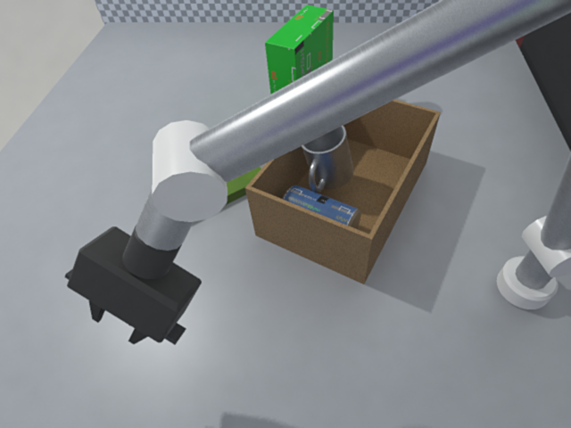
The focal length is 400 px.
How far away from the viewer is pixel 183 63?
41.15 inches

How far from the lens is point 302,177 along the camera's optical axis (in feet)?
2.466

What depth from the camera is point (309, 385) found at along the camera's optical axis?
0.518 meters

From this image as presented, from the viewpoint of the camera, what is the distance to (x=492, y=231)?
2.126ft

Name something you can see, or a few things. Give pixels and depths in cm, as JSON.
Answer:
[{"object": "mug", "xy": [329, 161], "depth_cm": 62.9}]

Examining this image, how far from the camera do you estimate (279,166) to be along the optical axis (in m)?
0.646

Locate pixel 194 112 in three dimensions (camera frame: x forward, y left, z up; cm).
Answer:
(90.8, 20.5, 23.0)

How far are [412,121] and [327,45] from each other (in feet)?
0.734

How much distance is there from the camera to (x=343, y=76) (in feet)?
0.839

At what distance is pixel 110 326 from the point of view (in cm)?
59.2

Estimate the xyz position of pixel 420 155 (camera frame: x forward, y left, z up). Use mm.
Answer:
(638, -221, 96)

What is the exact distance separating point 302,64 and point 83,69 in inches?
26.70

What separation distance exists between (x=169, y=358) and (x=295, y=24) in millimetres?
583

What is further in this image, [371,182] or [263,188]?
[371,182]

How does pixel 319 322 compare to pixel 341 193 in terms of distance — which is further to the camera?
pixel 341 193

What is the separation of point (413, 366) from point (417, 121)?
1.350 feet

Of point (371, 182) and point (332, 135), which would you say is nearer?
point (332, 135)

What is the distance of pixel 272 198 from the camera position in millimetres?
568
